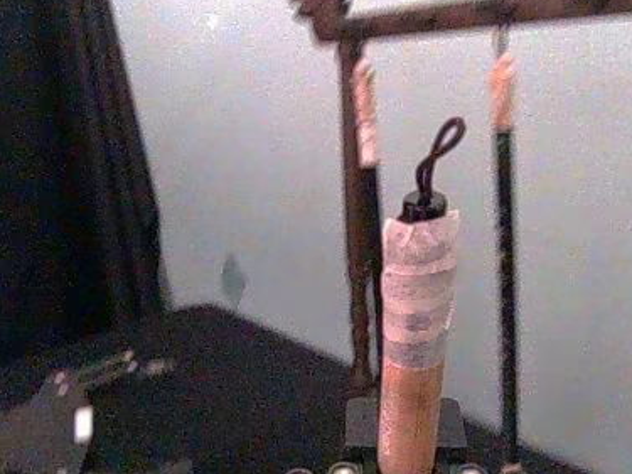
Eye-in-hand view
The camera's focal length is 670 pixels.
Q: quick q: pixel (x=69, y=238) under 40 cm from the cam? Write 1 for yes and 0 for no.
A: 0
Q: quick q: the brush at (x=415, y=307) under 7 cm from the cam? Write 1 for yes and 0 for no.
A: 0
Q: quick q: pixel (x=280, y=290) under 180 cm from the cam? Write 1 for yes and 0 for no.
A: 1
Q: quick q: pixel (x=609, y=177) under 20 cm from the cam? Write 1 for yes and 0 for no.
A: 0
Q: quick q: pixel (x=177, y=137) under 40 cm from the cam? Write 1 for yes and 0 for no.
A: 0
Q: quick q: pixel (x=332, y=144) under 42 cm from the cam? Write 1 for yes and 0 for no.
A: 0
